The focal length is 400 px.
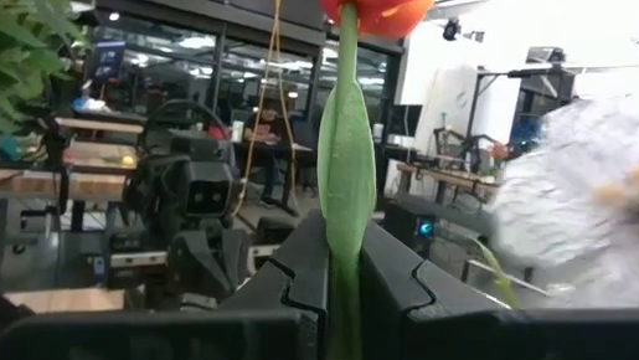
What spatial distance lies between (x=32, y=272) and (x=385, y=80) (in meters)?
4.362

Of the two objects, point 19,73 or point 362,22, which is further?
point 19,73

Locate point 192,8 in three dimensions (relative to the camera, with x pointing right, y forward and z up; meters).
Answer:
(-1.286, 3.962, 1.745)

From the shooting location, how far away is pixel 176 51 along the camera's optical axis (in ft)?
13.648

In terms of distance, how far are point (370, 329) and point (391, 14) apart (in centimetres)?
7.2

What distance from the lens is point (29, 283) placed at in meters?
1.983

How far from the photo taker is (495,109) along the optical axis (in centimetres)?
431.5

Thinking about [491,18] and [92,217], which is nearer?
[92,217]

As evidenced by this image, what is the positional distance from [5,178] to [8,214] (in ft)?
4.176

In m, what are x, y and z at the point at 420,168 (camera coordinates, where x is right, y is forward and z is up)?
(0.951, 3.878, 0.117)

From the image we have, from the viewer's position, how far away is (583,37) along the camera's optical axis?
4.400 metres

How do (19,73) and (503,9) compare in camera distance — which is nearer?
(19,73)

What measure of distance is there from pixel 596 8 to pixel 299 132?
339.1 cm

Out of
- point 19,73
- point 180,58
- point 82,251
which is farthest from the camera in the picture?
point 180,58

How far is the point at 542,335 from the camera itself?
1.42 inches

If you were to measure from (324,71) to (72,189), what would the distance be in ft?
13.301

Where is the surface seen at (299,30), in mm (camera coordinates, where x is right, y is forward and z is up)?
(-236, 4642, 1753)

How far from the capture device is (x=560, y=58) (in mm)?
4627

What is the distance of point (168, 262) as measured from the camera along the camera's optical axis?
0.369 metres

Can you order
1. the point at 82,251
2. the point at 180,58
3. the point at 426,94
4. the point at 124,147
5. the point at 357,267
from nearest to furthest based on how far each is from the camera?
the point at 357,267 < the point at 124,147 < the point at 82,251 < the point at 180,58 < the point at 426,94

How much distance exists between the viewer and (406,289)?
0.216 ft

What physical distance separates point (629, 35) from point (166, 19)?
15.496 feet

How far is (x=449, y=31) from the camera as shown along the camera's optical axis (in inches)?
192.96
